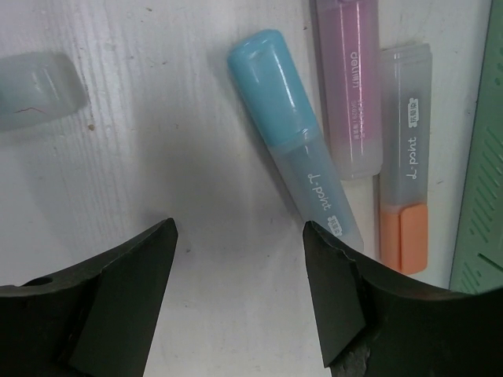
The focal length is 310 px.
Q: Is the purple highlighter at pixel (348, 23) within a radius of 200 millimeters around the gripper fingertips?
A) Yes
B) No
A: A
